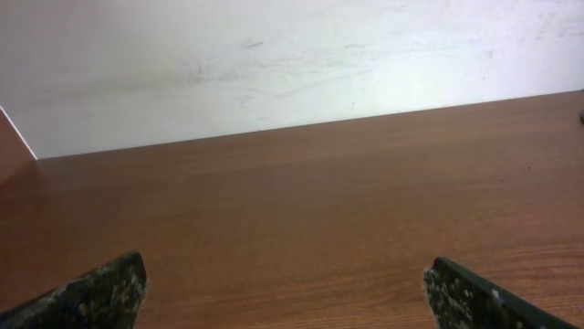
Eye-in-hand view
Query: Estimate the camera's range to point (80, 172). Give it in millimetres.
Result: Roughly 564mm.
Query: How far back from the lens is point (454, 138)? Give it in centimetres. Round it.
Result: The camera is 50cm from point (454, 138).
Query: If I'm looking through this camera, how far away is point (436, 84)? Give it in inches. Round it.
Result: About 23in from the camera.
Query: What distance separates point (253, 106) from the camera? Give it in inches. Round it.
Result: Roughly 24in from the viewpoint.
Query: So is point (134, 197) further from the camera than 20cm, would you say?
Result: Yes.
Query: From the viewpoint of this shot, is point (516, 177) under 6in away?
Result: No.
